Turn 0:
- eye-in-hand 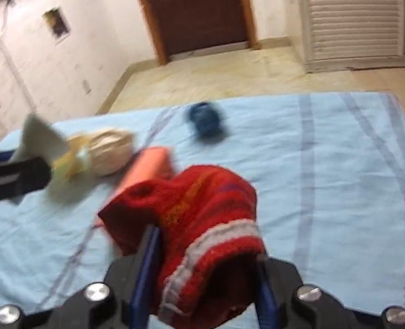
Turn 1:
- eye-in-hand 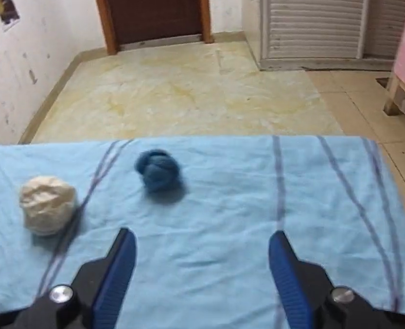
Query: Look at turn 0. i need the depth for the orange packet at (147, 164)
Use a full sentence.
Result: The range from the camera to the orange packet at (147, 164) is 24.8 cm.
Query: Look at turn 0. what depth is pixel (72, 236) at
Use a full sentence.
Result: The distance from the camera to pixel (72, 236) is 23.5 cm.
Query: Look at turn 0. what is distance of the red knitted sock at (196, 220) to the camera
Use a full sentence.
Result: Relative to the camera, the red knitted sock at (196, 220) sits at a depth of 9.8 cm.
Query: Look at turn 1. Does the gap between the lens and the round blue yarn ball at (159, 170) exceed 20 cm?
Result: yes
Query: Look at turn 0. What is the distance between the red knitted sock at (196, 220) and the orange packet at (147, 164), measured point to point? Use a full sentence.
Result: The vector from the red knitted sock at (196, 220) to the orange packet at (147, 164) has a length of 15.7 cm.
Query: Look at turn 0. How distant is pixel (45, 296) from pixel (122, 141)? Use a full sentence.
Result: The estimated distance from pixel (45, 296) to pixel (122, 141) is 15.8 cm.
